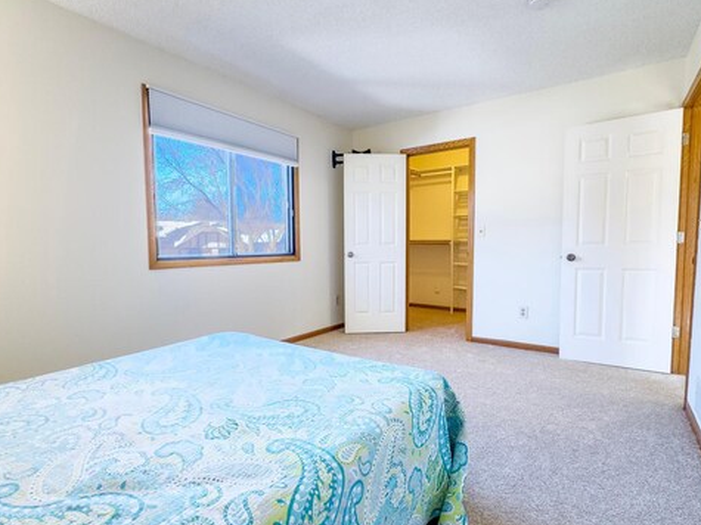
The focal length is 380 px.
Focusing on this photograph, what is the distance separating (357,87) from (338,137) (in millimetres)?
1092

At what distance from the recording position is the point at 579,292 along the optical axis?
3.26m

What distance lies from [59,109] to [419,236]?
15.8 ft

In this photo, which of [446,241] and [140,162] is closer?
[140,162]

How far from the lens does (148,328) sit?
101 inches

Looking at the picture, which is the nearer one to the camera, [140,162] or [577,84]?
[140,162]

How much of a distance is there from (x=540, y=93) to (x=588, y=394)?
2603 millimetres

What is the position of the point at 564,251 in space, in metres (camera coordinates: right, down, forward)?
(1.82, -0.09, 3.32)

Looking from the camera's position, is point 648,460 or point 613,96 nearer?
point 648,460

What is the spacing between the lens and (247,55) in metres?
2.76

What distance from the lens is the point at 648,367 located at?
9.87 feet

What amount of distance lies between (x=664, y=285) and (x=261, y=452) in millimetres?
3373

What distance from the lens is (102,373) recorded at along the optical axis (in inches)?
51.6

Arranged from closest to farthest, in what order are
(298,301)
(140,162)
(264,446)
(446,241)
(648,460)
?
(264,446)
(648,460)
(140,162)
(298,301)
(446,241)

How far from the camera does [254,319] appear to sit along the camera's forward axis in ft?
11.1

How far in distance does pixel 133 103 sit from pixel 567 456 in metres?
3.24

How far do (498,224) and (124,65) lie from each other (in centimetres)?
334

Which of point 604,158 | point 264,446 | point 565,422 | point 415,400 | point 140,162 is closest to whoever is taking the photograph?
point 264,446

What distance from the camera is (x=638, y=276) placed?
3056 mm

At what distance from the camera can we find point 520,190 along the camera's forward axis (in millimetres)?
3676

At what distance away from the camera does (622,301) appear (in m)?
3.11

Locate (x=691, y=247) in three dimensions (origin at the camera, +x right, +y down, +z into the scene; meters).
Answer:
(2.47, -0.10, 2.85)

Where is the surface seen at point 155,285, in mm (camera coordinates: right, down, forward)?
(-1393, 168, 2640)
